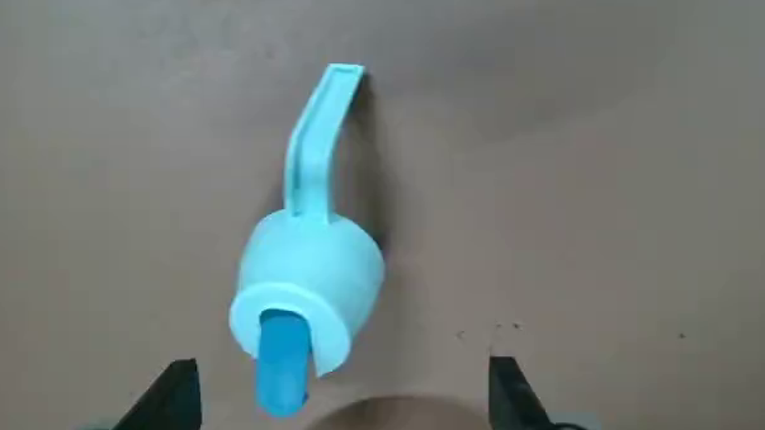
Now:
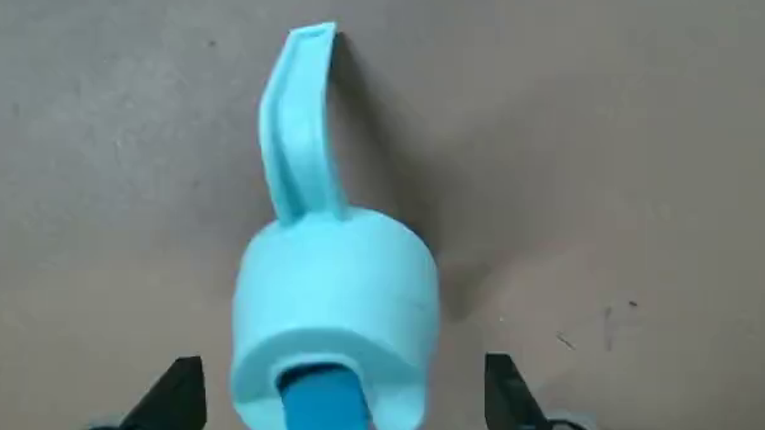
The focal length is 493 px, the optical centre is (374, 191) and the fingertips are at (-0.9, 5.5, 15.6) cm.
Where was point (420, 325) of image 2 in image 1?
[362, 305]
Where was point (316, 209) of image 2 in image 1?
[312, 211]
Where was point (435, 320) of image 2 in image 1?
[373, 303]
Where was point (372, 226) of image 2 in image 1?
[347, 232]
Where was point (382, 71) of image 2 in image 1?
[391, 107]
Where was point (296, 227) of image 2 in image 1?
[296, 219]
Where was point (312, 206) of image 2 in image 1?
[310, 207]
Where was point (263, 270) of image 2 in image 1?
[268, 242]
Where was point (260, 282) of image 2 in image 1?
[265, 250]
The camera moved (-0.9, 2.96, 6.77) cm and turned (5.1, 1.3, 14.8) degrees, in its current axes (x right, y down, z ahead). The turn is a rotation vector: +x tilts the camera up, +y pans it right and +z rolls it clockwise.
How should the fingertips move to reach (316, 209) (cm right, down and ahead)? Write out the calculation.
In image 1: (312, 211)
Lens distortion: small
Corrected for the turn = (312, 211) rotated by (-5.1, -1.3, -14.8) degrees = (313, 272)
Disparity in y = 272 − 209 = 63 px
Pixels from centre = 272 − 191 = 81 px
Depth = (focal length × move down − pixels from centre × move ahead) ÷ disparity = (493 × 2.96 − 81 × 6.77) ÷ 63 = (1459.28 − 548.37) ÷ 63 = 910.91 ÷ 63 = 14.5 cm
Right of the camera = (x − centre x) × depth ÷ focal length = (316 − 374) × 14.5 ÷ 493 = -1.7 cm
Down from the camera = (y − centre y) × depth ÷ focal length = (209 − 191) × 14.5 ÷ 493 = 0.5 cm
From the fingertips = (right, down, depth) − fingertips = (-1.7, 0.5, 14.5) − (-0.9, 5.5, 15.6) = (-0.8, -5.0, -1.1) cm
Between the fingers? no
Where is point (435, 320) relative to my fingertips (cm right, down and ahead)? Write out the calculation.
In image 1: (373, 303)
Lens distortion: small
Corrected for the turn = (373, 303) rotated by (-5.1, -1.3, -14.8) degrees = (397, 348)
Disparity in x = 397 − 435 = -38 px
Pixels from centre = 397 − 374 = 23 px
Depth = (focal length × move right − pixels from centre × move ahead) ÷ disparity = (493 × (-0.9) − 23 × 6.77) ÷ (-38) = (-443.7 − 155.71) ÷ (-38) = -599.41 ÷ (-38) = 15.8 cm
Right of the camera = (x − centre x) × depth ÷ focal length = (435 − 374) × 15.8 ÷ 493 = 2.0 cm
Down from the camera = (y − centre y) × depth ÷ focal length = (320 − 191) × 15.8 ÷ 493 = 4.1 cm
From the fingertips = (right, down, depth) − fingertips = (2.0, 4.1, 15.8) − (-0.9, 5.5, 15.6) = (2.9, -1.4, 0.2) cm
Between the fingers? maybe
